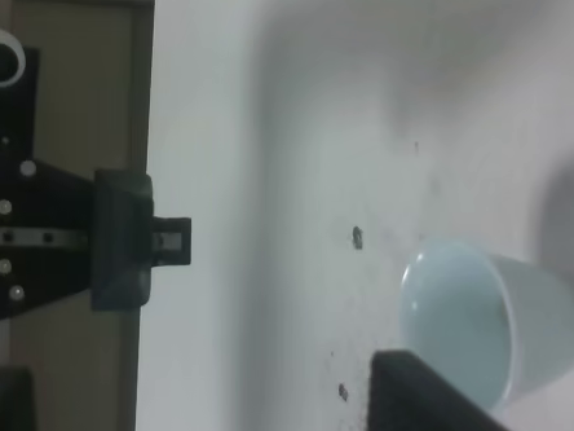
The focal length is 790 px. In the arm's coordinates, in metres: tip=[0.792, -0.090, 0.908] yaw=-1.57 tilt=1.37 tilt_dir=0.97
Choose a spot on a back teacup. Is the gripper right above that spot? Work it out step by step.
Back teacup: pixel (481, 322)
Where the gripper would land: right of the picture
Error right in the picture ~ -0.104 m
Error up in the picture ~ 0.013 m
Picture right, in the arm's axes = (cos(yaw), sin(yaw)) = (cos(-1.57), sin(-1.57)) = (0.001, -1.000)
Picture up, in the arm's axes = (-sin(yaw), cos(yaw)) = (1.000, 0.001)
Move = error right * picture right + error up * picture up = -0.104 * (0.001, -1.000) + 0.013 * (1.000, 0.001) = (0.013, 0.104) m
Goal = tip + move = (0.792, -0.090) + (0.013, 0.104) = (0.805, 0.014) m
Distance to move = sqrt(0.013**2 + 0.104**2) = 0.105 m
Lined up (within 0.02 m)? 0.105 >= 0.02, so no
